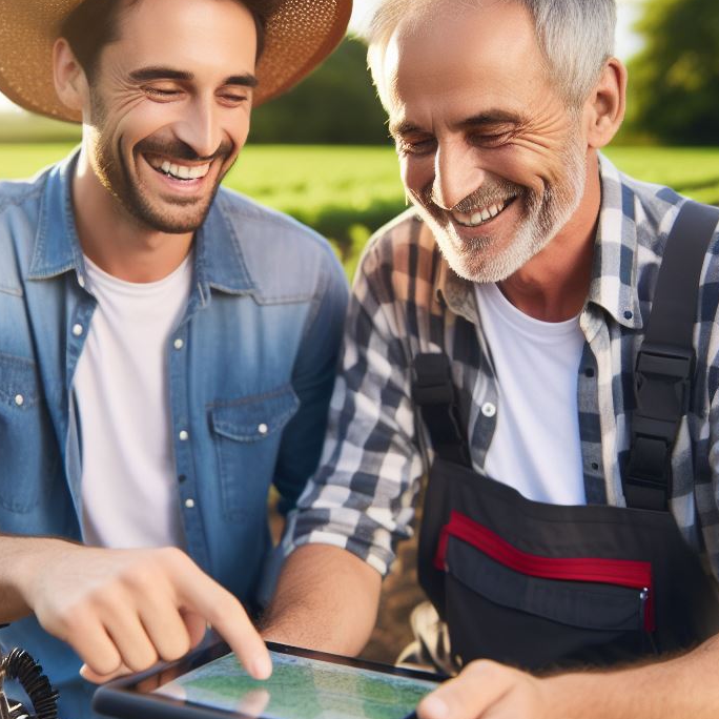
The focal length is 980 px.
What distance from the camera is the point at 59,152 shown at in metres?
19.7

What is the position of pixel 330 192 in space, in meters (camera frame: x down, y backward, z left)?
(-2.00, -11.92, 0.35)

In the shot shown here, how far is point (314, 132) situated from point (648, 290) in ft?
101

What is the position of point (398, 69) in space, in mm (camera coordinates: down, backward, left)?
(-540, -1862, -73)

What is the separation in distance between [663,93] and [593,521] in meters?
44.1

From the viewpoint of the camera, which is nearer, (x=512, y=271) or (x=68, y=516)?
(x=512, y=271)

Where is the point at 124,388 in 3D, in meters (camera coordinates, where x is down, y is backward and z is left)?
(0.07, -2.28, 0.55)

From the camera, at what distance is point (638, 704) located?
4.33 feet

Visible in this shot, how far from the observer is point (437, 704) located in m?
0.94

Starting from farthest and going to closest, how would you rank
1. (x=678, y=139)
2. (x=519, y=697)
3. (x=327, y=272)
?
1. (x=678, y=139)
2. (x=327, y=272)
3. (x=519, y=697)

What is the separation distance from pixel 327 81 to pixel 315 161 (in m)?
12.6

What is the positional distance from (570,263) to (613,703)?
0.98 metres

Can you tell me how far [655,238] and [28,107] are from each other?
1.67 meters

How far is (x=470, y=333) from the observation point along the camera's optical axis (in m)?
2.05

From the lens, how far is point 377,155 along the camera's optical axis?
24.5 metres

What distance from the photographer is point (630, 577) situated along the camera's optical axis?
1.81m

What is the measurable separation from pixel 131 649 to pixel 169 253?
50.2 inches

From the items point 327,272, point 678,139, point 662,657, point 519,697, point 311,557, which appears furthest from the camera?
point 678,139

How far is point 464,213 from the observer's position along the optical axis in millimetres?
1940

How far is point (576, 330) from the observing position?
77.0 inches

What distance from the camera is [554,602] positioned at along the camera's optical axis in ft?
6.03

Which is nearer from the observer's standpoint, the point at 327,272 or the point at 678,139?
the point at 327,272

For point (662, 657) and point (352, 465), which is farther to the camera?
point (352, 465)
